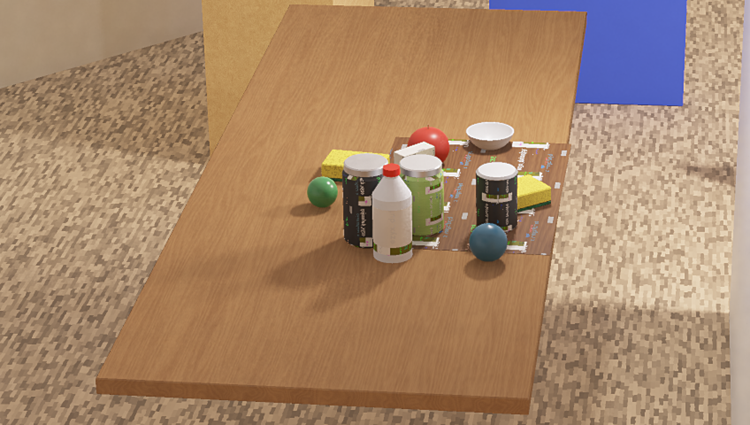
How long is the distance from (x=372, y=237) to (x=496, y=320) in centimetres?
35.0

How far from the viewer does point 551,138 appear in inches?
172.99

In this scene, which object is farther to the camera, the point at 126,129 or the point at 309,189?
the point at 126,129

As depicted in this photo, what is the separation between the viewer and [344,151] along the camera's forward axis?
4.265 m

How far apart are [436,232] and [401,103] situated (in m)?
0.652

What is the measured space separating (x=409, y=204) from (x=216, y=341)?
45.1 cm

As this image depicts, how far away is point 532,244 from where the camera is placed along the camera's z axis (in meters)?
3.947

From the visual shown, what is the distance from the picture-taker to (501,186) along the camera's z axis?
3.951 metres

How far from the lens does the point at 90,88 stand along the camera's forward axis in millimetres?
6803

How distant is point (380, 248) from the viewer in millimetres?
3887

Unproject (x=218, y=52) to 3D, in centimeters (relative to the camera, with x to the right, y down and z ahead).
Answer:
(-42.7, -43.4, 609.3)

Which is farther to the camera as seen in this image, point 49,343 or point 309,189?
point 49,343

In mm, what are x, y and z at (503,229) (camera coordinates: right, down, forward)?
(229, 31, 3986)

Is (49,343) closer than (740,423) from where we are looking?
No

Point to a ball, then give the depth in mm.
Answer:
(488, 242), 3849 mm

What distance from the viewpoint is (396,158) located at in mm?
4103

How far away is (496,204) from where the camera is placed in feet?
13.006

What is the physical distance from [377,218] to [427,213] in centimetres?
13.0
